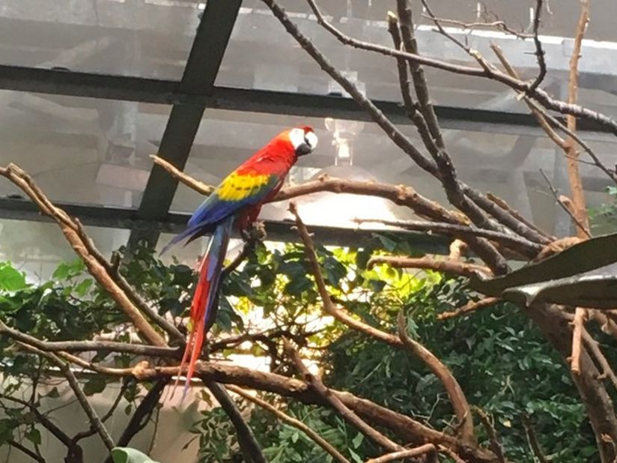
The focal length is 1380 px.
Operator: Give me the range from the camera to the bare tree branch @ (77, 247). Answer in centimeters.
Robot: about 389.1 cm
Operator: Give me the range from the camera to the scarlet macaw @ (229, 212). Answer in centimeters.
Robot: about 420.0 cm
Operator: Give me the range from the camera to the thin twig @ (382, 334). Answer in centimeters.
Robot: about 364.3 cm
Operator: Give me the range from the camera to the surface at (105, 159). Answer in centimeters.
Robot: about 625.3 cm
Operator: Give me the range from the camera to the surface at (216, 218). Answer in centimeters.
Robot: about 420.3 cm
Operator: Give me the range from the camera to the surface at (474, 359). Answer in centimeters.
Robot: about 601.0 cm
